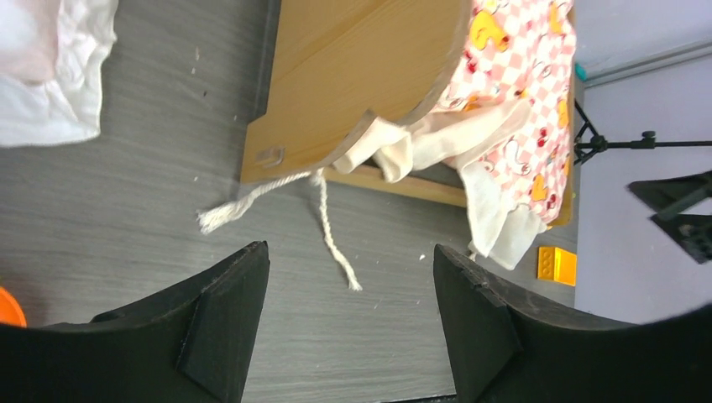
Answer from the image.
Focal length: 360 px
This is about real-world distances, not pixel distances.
| pixel column 502, row 86 → pixel column 710, row 244 length | 12.9 inches |
| more distant of pixel column 710, row 244 / pixel column 502, row 86 | Pixel column 710, row 244 |
| nearest to cam (pixel column 341, row 334|pixel column 277, row 86) | Pixel column 277, row 86 |
| Distance (pixel column 164, row 264, pixel column 277, row 86) | 7.3 inches |
| pixel column 114, row 61 depth estimate | 11.8 inches |
| pixel column 341, row 166 distance to camera | 11.7 inches |
